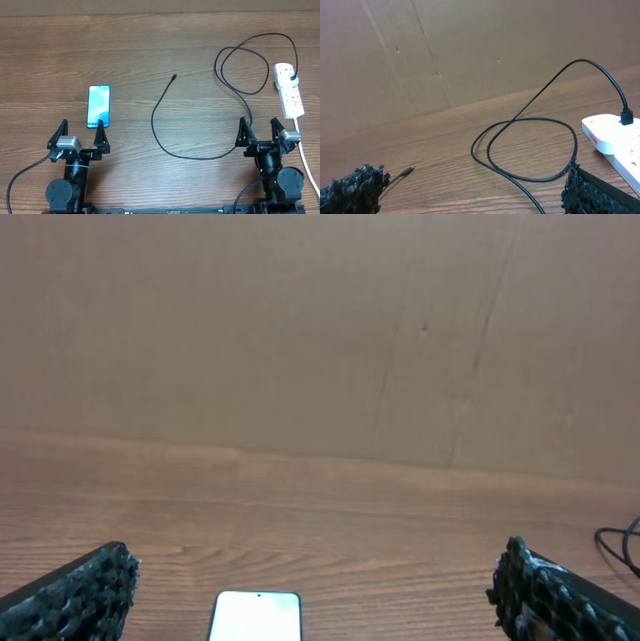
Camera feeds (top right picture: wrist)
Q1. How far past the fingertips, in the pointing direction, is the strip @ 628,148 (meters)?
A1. Roughly 0.151 m

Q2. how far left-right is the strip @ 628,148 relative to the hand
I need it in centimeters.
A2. Right by 21.6 cm

